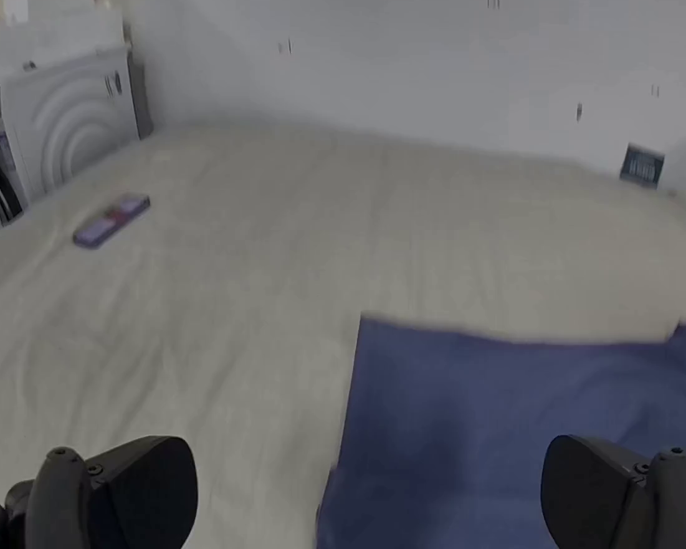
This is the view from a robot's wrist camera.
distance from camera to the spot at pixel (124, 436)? 28.2 centimeters
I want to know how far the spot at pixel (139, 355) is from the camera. 36.1 centimeters
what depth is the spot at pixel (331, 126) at 114.5 centimeters
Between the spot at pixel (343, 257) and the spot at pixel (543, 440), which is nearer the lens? the spot at pixel (543, 440)
